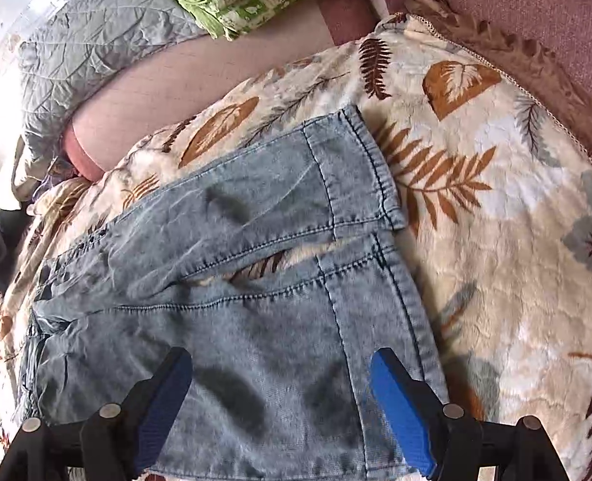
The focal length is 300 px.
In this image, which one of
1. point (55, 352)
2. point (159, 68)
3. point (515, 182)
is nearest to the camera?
point (515, 182)

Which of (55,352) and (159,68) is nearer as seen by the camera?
(55,352)

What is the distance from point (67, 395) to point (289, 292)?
0.34 meters

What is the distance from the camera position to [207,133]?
0.46 m

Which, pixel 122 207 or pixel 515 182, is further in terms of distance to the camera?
pixel 122 207

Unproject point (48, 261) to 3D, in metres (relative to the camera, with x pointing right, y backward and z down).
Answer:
(-0.525, -0.469, 0.029)

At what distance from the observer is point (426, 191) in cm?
24.8

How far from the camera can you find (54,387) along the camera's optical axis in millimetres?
275

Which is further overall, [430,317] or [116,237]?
[116,237]

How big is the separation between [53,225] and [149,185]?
38.5cm

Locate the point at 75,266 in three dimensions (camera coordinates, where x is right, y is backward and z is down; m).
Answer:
(-0.361, -0.390, 0.033)

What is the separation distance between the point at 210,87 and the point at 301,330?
539mm

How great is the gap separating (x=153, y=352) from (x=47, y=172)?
0.72 m

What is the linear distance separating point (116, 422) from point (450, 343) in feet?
0.62

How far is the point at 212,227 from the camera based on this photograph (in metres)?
0.29

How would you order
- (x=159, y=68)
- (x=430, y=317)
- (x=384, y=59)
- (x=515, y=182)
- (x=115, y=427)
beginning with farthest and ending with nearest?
1. (x=159, y=68)
2. (x=384, y=59)
3. (x=515, y=182)
4. (x=430, y=317)
5. (x=115, y=427)

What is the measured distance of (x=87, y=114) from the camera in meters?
0.54

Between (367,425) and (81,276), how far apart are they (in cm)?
40.7

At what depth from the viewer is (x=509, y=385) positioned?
0.14m

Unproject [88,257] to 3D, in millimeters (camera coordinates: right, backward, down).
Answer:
(-328, -387, 20)

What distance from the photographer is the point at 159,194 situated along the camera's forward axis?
38.1 cm

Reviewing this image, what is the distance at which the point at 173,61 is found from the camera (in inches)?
19.50

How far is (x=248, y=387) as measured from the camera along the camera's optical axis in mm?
201
